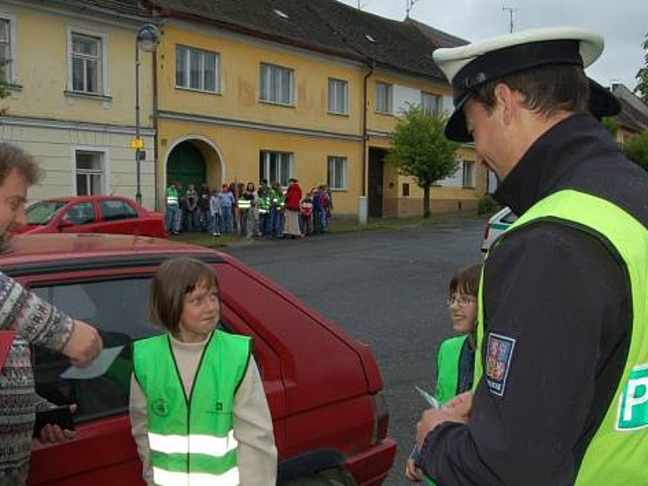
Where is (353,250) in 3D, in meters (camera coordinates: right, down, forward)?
(0.69, 0.18, 17.21)

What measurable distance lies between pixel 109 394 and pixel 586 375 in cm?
169

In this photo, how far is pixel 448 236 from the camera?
2172 cm

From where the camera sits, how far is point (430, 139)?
91.9 feet

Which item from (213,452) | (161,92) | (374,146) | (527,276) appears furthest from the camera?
(374,146)

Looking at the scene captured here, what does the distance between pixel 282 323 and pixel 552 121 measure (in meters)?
1.51

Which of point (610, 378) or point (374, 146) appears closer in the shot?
point (610, 378)

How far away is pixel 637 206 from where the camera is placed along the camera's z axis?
133 cm

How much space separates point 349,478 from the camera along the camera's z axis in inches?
108

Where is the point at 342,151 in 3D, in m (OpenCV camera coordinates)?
(0.73, -3.66, 29.42)

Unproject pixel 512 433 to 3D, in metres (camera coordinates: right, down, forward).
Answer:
(0.31, 0.32, 1.24)

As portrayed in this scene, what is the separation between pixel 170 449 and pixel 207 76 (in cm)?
2226

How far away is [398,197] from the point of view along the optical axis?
3284cm

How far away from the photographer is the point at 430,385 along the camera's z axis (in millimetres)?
5931

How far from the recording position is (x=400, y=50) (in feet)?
112

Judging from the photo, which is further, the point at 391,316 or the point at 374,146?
the point at 374,146

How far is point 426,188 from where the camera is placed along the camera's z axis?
30.4 metres

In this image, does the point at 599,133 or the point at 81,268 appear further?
the point at 81,268

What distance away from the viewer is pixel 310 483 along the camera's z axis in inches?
105

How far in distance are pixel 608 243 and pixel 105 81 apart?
67.8ft

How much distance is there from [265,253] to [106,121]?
23.5ft

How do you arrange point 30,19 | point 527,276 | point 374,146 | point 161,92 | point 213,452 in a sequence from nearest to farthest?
point 527,276 → point 213,452 → point 30,19 → point 161,92 → point 374,146

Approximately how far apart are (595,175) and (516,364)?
394 millimetres
